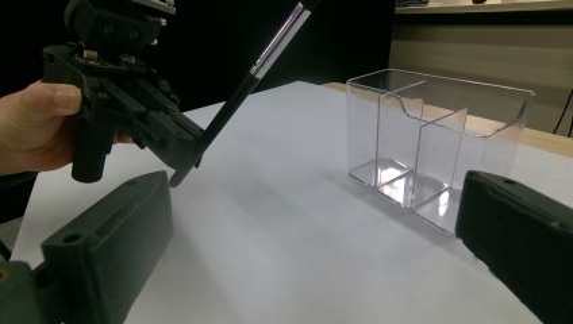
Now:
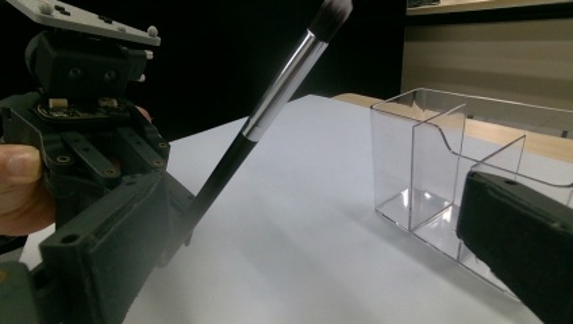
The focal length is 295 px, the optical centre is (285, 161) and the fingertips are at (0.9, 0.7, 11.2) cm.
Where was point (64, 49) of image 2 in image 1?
[102, 8]
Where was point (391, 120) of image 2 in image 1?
[362, 92]
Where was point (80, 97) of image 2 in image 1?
[106, 52]
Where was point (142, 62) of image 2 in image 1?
[157, 28]
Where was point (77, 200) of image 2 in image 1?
[105, 134]
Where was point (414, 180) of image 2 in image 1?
[379, 147]
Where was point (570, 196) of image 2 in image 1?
[489, 144]
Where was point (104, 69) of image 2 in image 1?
[130, 29]
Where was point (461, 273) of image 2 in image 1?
[413, 218]
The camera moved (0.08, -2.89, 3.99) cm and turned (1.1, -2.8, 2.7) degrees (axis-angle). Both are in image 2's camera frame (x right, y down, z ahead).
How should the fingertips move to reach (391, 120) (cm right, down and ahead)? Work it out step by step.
Match in image 1: (362, 92)
Lens distortion: small
With the camera's turn undone = (362, 92) rotated by (-1.1, 2.8, -2.7) degrees = (374, 93)
Shift in y = 93 - 120 = -27 px
Pixels from centre = 93 - 161 = -68 px
Depth = (focal length · move down - pixels from centre · move ahead) / shift = (295 · (-2.89) - (-68) · 3.99) / (-27) = (-852.55 - (-271.32)) / (-27) = -581.23 / (-27) = 21.5 cm
Right of the camera = (x - centre x) · depth / focal length = (391 - 285) · 21.5 / 295 = 7.7 cm
Down from the camera = (y - centre y) · depth / focal length = (120 - 161) · 21.5 / 295 = -3.0 cm
Offset = (right, down, depth) - fingertips = (7.7, -3.0, 21.5) - (0.9, 0.7, 11.2) = (6.8, -3.7, 10.3) cm
Would closing now pinch that exact spot? no
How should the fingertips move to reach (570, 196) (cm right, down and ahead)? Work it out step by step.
Match in image 1: (489, 144)
Lens distortion: small
With the camera's turn undone = (489, 144) rotated by (-1.1, 2.8, -2.7) degrees = (510, 139)
Shift in x = 510 - 570 = -60 px
Pixels from centre = 510 - 285 = 225 px
Depth = (focal length · move right - pixels from centre · move ahead) / shift = (295 · 0.08 - 225 · 3.99) / (-60) = (23.6 - 897.75) / (-60) = -874.15 / (-60) = 14.6 cm
Right of the camera = (x - centre x) · depth / focal length = (570 - 285) · 14.6 / 295 = 14.1 cm
Down from the camera = (y - centre y) · depth / focal length = (196 - 161) · 14.6 / 295 = 1.7 cm
Offset = (right, down, depth) - fingertips = (14.1, 1.7, 14.6) - (0.9, 0.7, 11.2) = (13.2, 1.0, 3.4) cm
Would closing now pinch that exact spot? no
